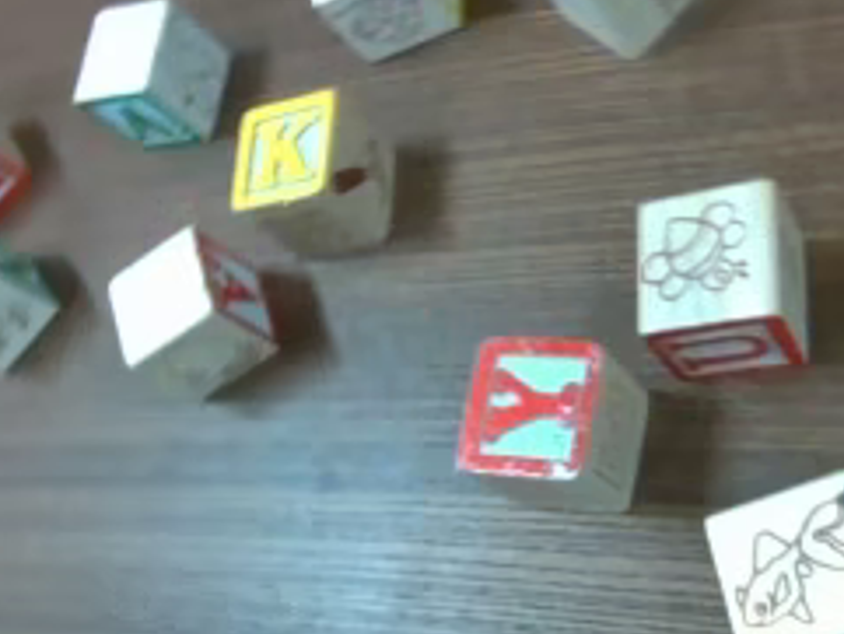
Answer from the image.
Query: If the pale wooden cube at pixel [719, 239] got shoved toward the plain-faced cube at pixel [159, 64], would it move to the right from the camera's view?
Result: no
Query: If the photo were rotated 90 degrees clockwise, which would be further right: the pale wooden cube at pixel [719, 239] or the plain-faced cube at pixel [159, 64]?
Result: the plain-faced cube
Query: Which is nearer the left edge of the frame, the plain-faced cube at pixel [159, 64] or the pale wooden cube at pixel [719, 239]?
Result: the plain-faced cube
